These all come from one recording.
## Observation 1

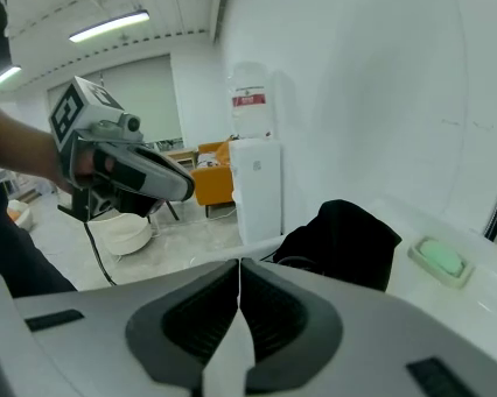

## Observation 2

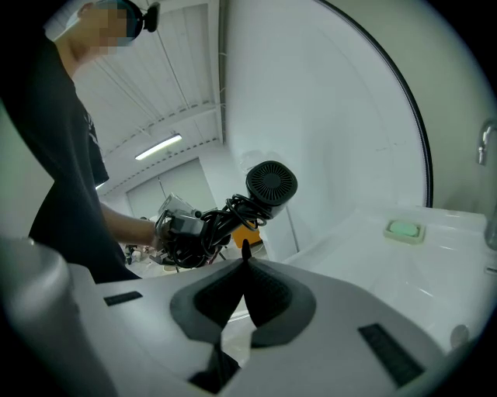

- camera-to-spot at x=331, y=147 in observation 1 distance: 0.6 metres.
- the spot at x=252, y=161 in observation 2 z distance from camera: 1.1 metres.
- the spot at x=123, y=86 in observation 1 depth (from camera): 2.8 metres.
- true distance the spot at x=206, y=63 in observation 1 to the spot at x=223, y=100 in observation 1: 0.9 metres.
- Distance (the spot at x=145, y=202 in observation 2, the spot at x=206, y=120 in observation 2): 3.7 metres.
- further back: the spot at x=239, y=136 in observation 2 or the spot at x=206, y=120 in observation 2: The spot at x=206, y=120 in observation 2.
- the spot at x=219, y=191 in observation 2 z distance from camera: 3.8 metres.
